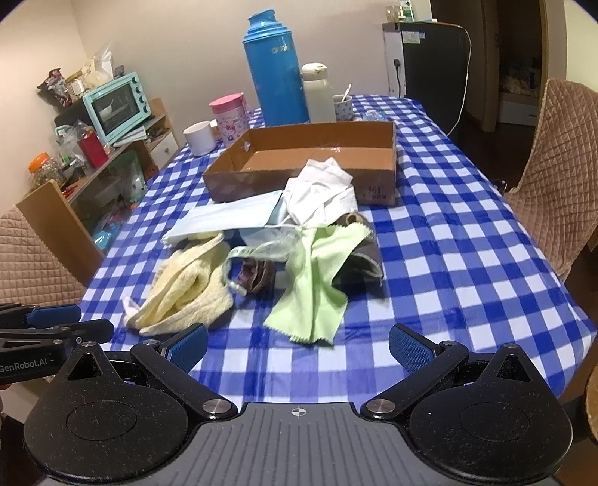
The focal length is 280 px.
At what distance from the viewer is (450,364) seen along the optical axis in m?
0.07

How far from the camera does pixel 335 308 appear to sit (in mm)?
311

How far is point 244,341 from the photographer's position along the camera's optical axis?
30.4 centimetres

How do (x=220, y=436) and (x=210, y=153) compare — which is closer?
(x=220, y=436)

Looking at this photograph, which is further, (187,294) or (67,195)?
(67,195)

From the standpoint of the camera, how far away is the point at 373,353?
0.874 ft

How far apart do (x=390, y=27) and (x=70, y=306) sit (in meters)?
1.36

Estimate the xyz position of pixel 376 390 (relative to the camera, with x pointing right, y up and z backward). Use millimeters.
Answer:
(74, -127, -239)

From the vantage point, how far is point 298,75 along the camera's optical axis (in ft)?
1.97

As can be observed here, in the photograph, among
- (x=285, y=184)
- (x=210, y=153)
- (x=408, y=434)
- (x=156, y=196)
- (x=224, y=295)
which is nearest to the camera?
(x=408, y=434)

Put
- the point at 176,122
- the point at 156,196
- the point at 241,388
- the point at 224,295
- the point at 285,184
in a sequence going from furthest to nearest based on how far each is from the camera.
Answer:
1. the point at 176,122
2. the point at 156,196
3. the point at 285,184
4. the point at 224,295
5. the point at 241,388

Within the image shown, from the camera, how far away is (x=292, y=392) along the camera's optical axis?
0.25 metres

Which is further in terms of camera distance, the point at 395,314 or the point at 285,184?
the point at 285,184

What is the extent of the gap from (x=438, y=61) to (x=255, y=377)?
4.014 feet

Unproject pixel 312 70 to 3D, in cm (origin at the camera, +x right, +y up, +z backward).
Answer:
(3.3, 44.0, -54.7)

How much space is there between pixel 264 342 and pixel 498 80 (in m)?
3.15

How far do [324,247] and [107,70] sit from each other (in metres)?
1.61

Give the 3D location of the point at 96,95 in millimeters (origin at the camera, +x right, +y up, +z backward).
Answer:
(-906, 735, -846)

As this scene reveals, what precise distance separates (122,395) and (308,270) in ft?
0.86

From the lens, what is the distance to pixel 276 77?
57.8cm

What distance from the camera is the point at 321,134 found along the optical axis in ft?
1.88

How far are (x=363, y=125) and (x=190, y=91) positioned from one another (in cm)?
119.0

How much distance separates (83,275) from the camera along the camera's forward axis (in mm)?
901
